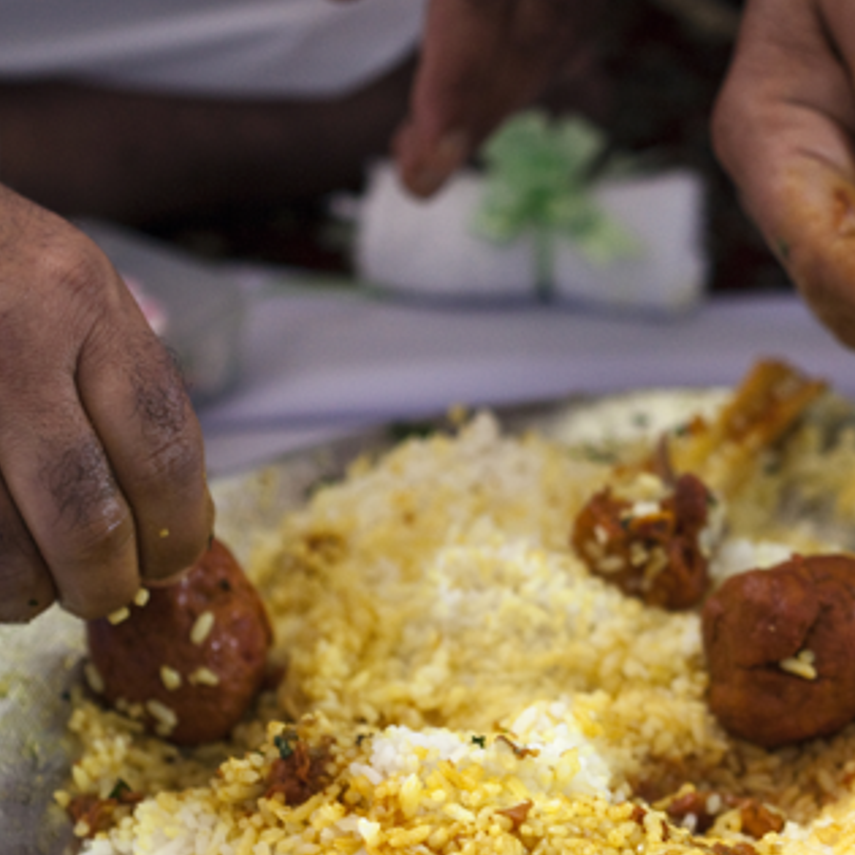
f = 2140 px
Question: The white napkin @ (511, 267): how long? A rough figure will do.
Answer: About 17 cm.

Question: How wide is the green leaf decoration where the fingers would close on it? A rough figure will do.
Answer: About 8 cm.

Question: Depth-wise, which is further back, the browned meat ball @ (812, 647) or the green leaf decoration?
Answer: The green leaf decoration.

